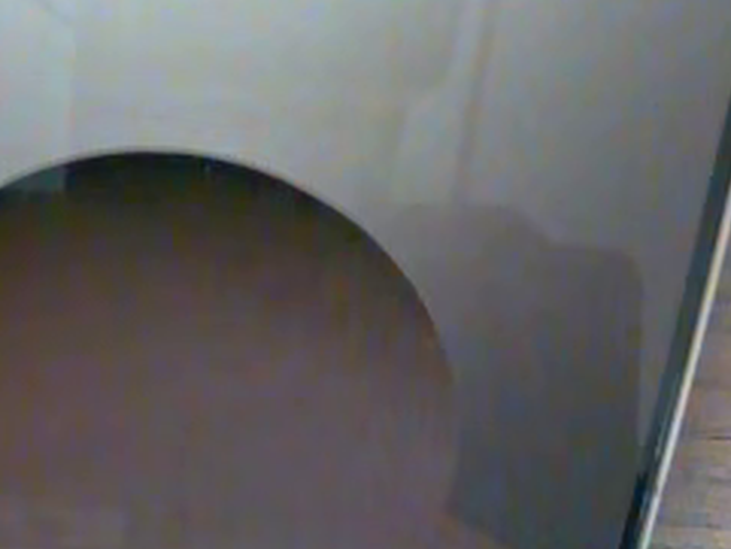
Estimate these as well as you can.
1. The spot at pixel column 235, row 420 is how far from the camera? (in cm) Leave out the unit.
7.7
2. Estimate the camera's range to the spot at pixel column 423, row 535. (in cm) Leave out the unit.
8.2
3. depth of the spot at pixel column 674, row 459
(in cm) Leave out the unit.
9.1
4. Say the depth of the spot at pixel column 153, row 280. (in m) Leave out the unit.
0.073
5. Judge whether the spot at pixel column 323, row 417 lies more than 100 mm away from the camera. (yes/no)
no
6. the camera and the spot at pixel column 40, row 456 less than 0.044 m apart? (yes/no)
no
